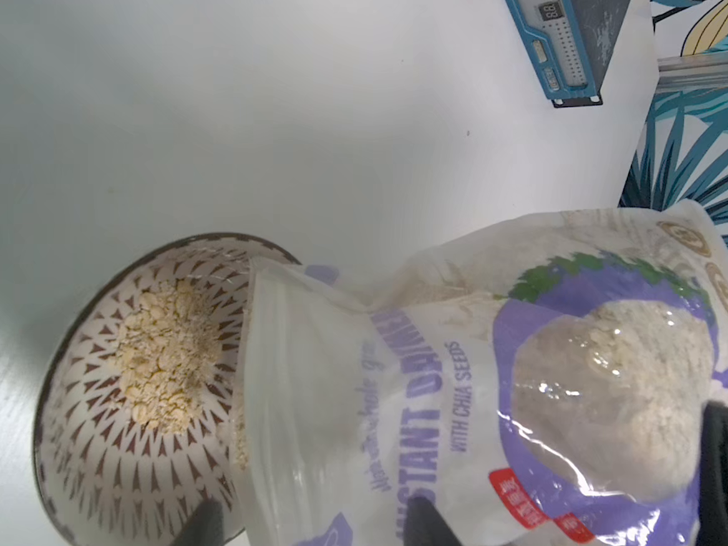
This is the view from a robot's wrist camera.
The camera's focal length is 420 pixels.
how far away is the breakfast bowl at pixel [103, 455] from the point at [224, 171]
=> Roughly 12.3 cm in a straight line.
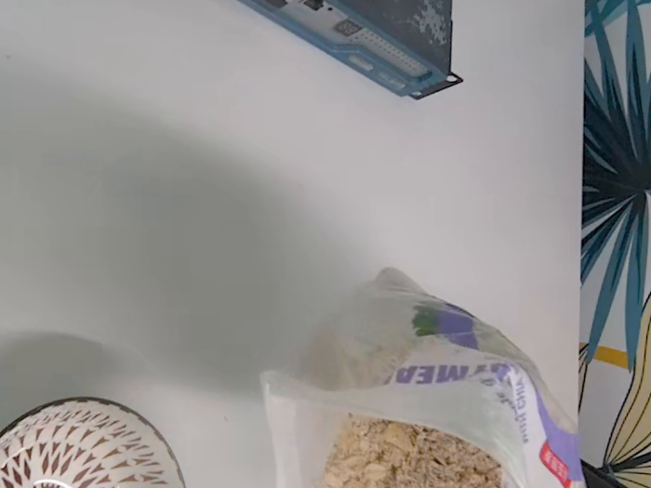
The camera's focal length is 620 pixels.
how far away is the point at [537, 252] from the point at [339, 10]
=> Roughly 35.6 cm in a straight line.
